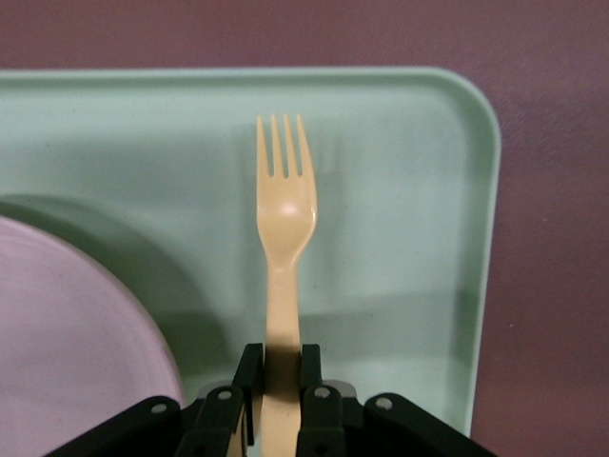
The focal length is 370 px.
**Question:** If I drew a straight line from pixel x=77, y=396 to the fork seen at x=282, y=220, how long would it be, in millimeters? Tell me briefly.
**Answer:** Roughly 145 mm in a straight line.

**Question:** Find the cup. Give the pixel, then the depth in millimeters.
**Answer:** This photo doesn't show any cup.

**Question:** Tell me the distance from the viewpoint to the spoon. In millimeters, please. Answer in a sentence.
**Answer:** I can't find the spoon in this picture.

